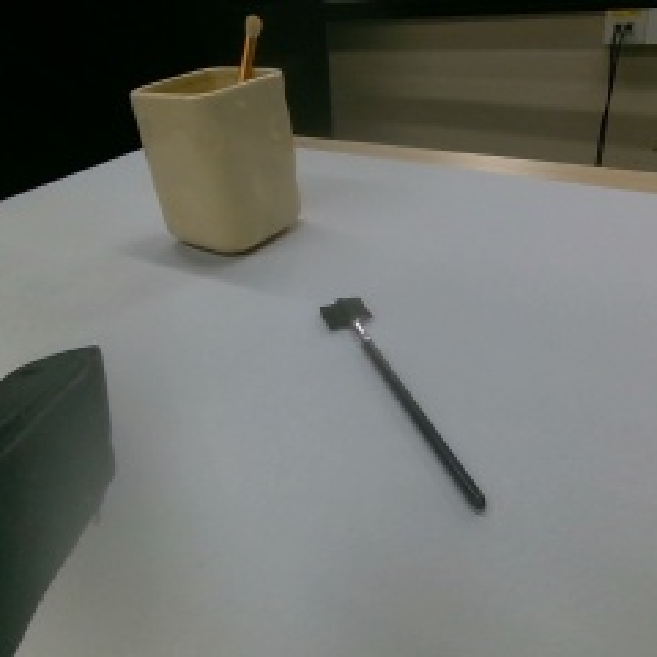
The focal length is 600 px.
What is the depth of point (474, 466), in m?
0.23
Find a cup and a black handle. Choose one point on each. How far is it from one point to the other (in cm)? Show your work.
Cup: pixel (214, 130), depth ~ 36.6 cm
Black handle: pixel (477, 499), depth ~ 21.5 cm
Offset across the image ~ 22.4 cm
Depth offset = 36.6 - 21.5 = 15.1 cm
Total distance = sqrt(offset across the image**2 + depth offset**2) = sqrt(22.4**2 + 15.1**2) = 27.0 cm
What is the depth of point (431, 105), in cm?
163.3
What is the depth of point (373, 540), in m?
0.21
